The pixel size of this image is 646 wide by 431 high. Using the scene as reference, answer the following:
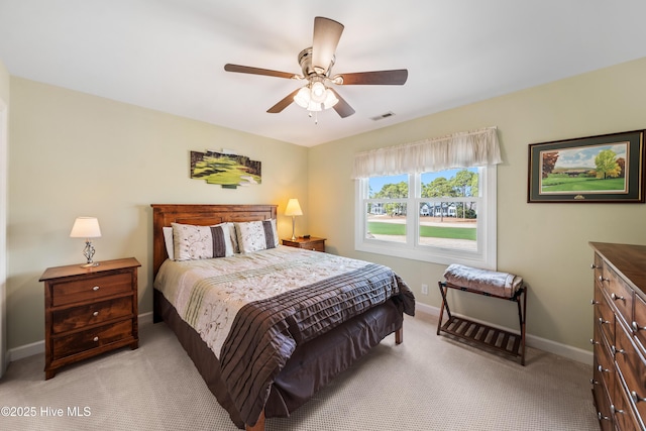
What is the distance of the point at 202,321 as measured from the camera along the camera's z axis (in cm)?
178

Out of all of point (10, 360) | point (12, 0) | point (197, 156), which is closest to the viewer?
point (12, 0)

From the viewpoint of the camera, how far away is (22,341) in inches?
86.3

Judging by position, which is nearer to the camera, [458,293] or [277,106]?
[277,106]

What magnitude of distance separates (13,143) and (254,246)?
7.67 feet

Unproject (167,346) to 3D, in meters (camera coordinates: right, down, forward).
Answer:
(-1.50, 1.26, 2.36)

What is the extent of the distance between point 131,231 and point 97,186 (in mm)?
559

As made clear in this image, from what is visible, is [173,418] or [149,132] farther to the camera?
[149,132]

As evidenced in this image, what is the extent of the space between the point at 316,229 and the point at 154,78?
3.05m

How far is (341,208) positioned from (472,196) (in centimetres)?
187

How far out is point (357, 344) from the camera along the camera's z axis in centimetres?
193

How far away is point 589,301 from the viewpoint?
2.09 metres

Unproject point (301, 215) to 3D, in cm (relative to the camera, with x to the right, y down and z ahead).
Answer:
(-39, 0, 438)

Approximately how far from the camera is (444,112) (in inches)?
114

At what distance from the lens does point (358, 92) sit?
242 centimetres

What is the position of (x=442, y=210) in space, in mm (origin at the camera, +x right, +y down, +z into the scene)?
(1500, -63, 3066)

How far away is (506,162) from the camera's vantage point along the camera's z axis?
249 cm

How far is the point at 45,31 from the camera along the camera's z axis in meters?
1.61

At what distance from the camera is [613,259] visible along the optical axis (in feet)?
3.94

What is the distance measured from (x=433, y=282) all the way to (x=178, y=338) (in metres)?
2.88

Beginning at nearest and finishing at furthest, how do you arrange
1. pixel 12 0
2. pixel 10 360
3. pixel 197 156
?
pixel 12 0 < pixel 10 360 < pixel 197 156

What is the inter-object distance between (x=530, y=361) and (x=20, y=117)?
4.97 meters

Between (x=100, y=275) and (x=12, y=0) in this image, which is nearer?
(x=12, y=0)
